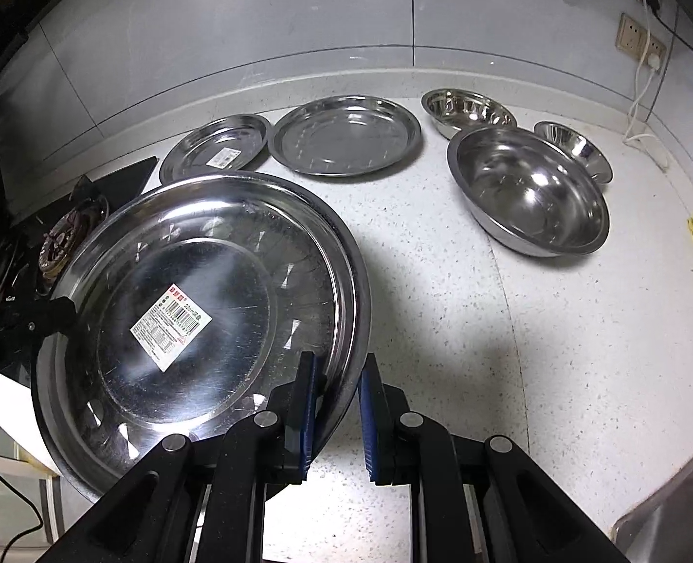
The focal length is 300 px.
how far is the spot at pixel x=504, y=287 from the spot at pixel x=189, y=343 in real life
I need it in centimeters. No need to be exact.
24
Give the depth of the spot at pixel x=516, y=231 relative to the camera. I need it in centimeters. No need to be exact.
21
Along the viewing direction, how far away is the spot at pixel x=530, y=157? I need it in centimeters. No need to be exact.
27
